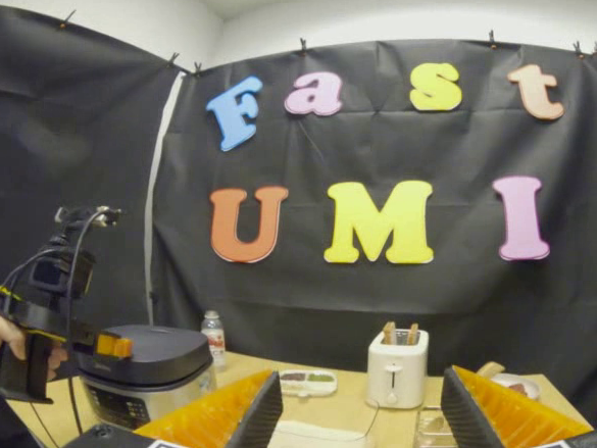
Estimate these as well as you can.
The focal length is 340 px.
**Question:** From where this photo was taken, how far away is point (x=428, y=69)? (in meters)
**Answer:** 1.110

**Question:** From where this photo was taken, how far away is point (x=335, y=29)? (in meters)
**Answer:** 1.406

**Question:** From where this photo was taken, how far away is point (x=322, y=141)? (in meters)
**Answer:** 1.188

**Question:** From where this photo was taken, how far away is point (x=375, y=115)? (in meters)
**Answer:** 1.146

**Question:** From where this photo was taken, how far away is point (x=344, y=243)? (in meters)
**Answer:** 1.077

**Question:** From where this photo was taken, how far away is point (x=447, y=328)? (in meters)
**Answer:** 0.876

